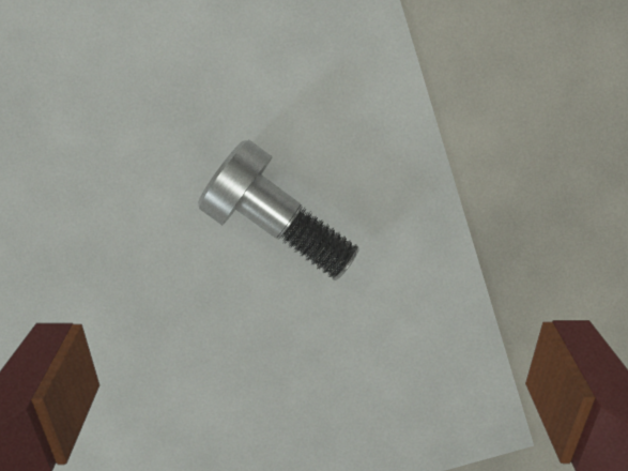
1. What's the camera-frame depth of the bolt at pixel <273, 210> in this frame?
238 mm.
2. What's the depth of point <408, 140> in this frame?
258 mm.
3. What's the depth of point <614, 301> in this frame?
272 mm.
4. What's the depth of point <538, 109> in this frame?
255 mm.
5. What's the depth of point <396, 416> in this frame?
287 mm.
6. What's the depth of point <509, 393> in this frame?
282 mm.
